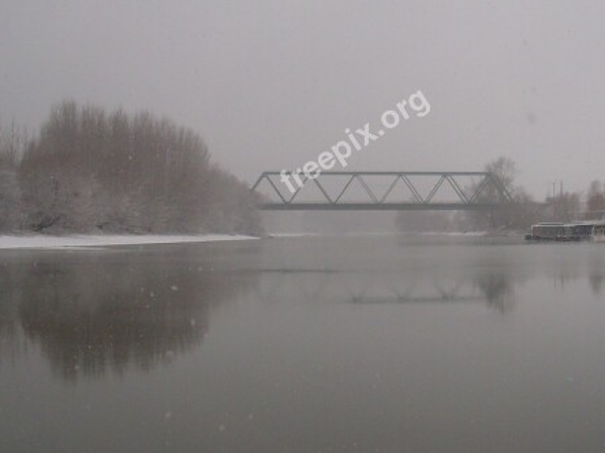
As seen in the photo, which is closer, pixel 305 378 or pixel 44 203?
pixel 305 378

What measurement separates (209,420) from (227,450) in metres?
0.87

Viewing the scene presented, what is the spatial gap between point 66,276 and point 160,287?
5332 mm

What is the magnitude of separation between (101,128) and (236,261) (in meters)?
43.4

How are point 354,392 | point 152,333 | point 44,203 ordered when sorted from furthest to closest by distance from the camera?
point 44,203
point 152,333
point 354,392

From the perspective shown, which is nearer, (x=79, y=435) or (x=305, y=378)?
(x=79, y=435)

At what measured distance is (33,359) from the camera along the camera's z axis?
32.5ft

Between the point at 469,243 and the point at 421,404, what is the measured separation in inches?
2606

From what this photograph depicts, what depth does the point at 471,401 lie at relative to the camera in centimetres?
729

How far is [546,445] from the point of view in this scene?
5.90 meters

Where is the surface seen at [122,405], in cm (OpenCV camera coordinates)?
(-177, 178, 750)

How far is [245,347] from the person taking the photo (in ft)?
34.8

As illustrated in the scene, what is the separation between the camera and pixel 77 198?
60.0 meters

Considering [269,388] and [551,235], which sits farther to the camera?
[551,235]

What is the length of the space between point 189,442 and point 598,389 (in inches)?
174

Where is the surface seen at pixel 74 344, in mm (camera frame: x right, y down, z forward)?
(-3285, 1705, 10984)

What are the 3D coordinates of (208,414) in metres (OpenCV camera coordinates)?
(-0.88, 1.79, 7.10)

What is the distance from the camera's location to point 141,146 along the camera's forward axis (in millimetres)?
75616

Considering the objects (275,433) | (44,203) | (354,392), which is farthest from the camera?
(44,203)

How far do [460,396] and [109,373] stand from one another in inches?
166

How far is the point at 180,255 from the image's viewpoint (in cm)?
4057

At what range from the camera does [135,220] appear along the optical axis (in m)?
67.9

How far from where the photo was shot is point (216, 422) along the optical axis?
6.82 metres
